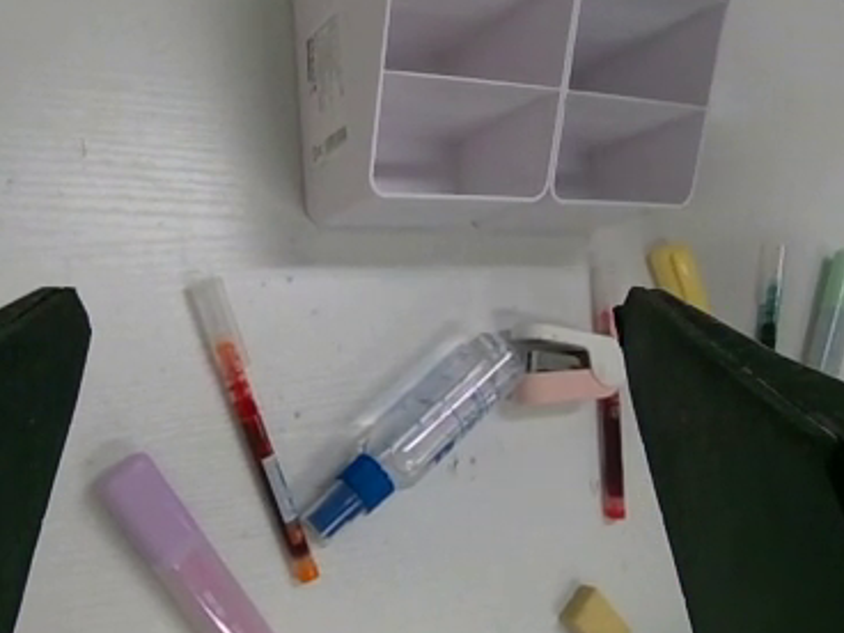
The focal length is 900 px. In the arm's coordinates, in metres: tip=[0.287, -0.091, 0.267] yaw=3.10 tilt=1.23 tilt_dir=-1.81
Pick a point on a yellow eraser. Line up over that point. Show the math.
Yellow eraser: at (588, 618)
Going straight down, the gripper lands at: (84, 408)
Offset right in the picture: about 0.252 m
Offset up in the picture: about -0.099 m
Picture right, in the arm's axes = (cos(yaw), sin(yaw)) = (cos(3.10), sin(3.10)) = (-0.999, 0.042)
Picture up, in the arm's axes = (-sin(yaw), cos(yaw)) = (-0.042, -0.999)
Move = offset right * picture right + offset up * picture up = 0.252 * (-0.999, 0.042) + (-0.099) * (-0.042, -0.999) = (-0.248, 0.109) m
Goal = tip + move = (0.287, -0.091) + (-0.248, 0.109) = (0.039, 0.018) m
Distance to move = sqrt((-0.248)^2 + 0.109^2) = 0.271 m
Already lined up (within 0.02 m)? 0.271 >= 0.02, so no
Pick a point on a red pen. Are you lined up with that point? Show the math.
Red pen: at (209, 299)
Going straight down, the gripper lands at: (84, 408)
Offset right in the picture: about 0.049 m
Offset up in the picture: about 0.048 m
Picture right, in the arm's axes = (cos(yaw), sin(yaw)) = (cos(3.10), sin(3.10)) = (-0.999, 0.042)
Picture up, in the arm's axes = (-sin(yaw), cos(yaw)) = (-0.042, -0.999)
Move = offset right * picture right + offset up * picture up = 0.049 * (-0.999, 0.042) + 0.048 * (-0.042, -0.999) = (-0.051, -0.046) m
Goal = tip + move = (0.287, -0.091) + (-0.051, -0.046) = (0.236, -0.137) m
Distance to move = sqrt((-0.051)^2 + (-0.046)^2) = 0.069 m
Lined up (within 0.02 m)? 0.069 >= 0.02, so no
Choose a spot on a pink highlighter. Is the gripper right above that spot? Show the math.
Pink highlighter: at (154, 517)
Going straight down, the gripper lands at: (84, 408)
Offset right in the picture: about 0.029 m
Offset up in the picture: about -0.043 m
Picture right, in the arm's axes = (cos(yaw), sin(yaw)) = (cos(3.10), sin(3.10)) = (-0.999, 0.042)
Picture up, in the arm's axes = (-sin(yaw), cos(yaw)) = (-0.042, -0.999)
Move = offset right * picture right + offset up * picture up = 0.029 * (-0.999, 0.042) + (-0.043) * (-0.042, -0.999) = (-0.027, 0.044) m
Goal = tip + move = (0.287, -0.091) + (-0.027, 0.044) = (0.260, -0.047) m
Distance to move = sqrt((-0.027)^2 + 0.044^2) = 0.052 m
Lined up (within 0.02 m)? 0.052 >= 0.02, so no
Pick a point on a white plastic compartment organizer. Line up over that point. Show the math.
White plastic compartment organizer: at (510, 86)
Going straight down, the gripper lands at: (84, 408)
Offset right in the picture: about 0.154 m
Offset up in the picture: about 0.137 m
Picture right, in the arm's axes = (cos(yaw), sin(yaw)) = (cos(3.10), sin(3.10)) = (-0.999, 0.042)
Picture up, in the arm's axes = (-sin(yaw), cos(yaw)) = (-0.042, -0.999)
Move = offset right * picture right + offset up * picture up = 0.154 * (-0.999, 0.042) + 0.137 * (-0.042, -0.999) = (-0.160, -0.130) m
Goal = tip + move = (0.287, -0.091) + (-0.160, -0.130) = (0.127, -0.221) m
Distance to move = sqrt((-0.160)^2 + (-0.130)^2) = 0.206 m
Already lined up (within 0.02 m)? 0.206 >= 0.02, so no
